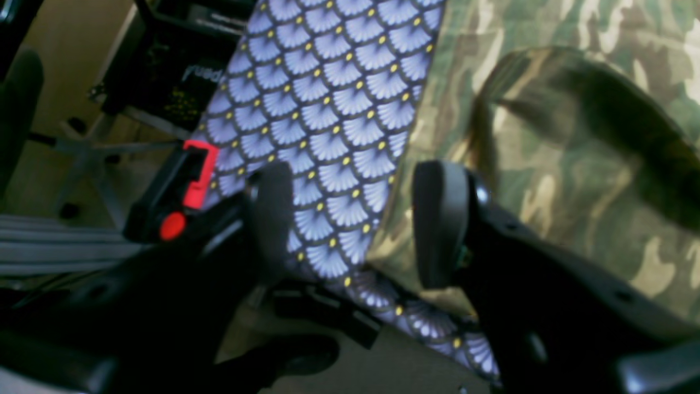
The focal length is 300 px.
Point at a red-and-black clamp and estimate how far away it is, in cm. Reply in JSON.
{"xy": [171, 201], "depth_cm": 23.0}
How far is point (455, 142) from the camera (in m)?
0.197
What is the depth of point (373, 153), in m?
0.219
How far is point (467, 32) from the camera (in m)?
0.206
